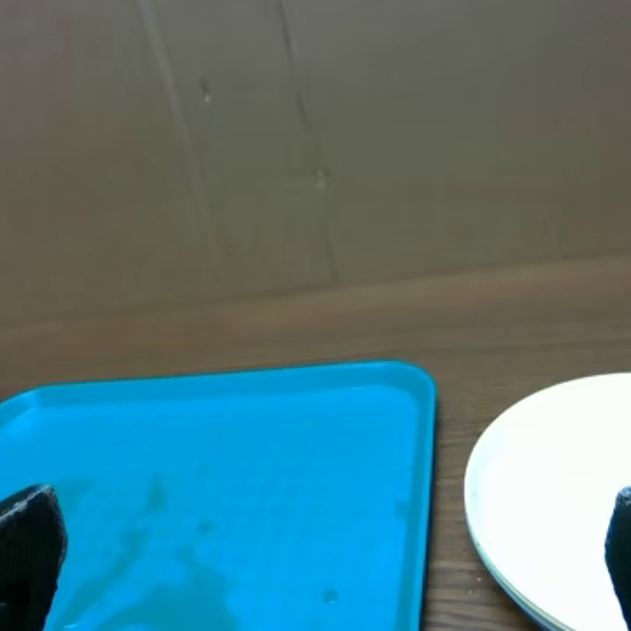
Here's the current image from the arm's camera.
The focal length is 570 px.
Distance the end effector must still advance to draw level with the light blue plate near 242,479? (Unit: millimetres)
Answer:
Still 232 mm.
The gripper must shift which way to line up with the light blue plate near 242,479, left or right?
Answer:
Left, as far as I can tell.
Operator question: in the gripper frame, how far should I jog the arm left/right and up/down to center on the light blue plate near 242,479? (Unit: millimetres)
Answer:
You'd move 63 mm left and 192 mm down.
